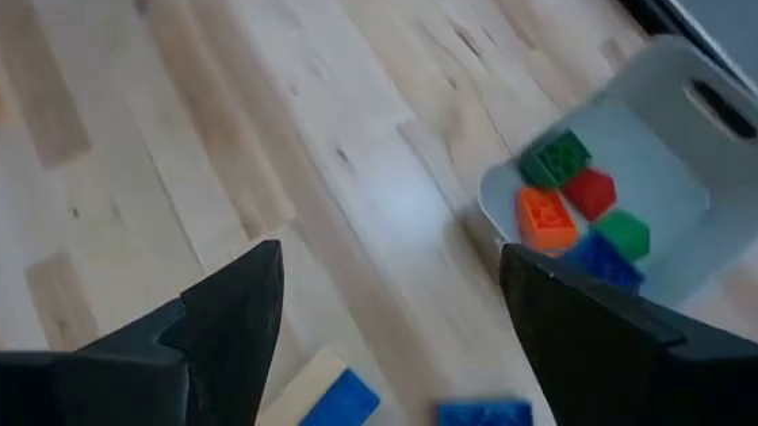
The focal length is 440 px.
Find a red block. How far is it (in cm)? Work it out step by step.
Location: (589, 190)
Edges: (576, 208), (608, 176)
Apparent size = sqrt((608 - 576)**2 + (208 - 176)**2) = 45 px
True size ~ 3.5 cm
Distance = focal length * true size / apparent size = 440 * 3.5 / 45 = 34.2 cm
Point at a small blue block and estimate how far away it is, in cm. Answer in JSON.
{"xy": [345, 406], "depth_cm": 30.9}
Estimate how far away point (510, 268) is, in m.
0.102
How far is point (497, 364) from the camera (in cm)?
33.0
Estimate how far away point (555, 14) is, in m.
0.410
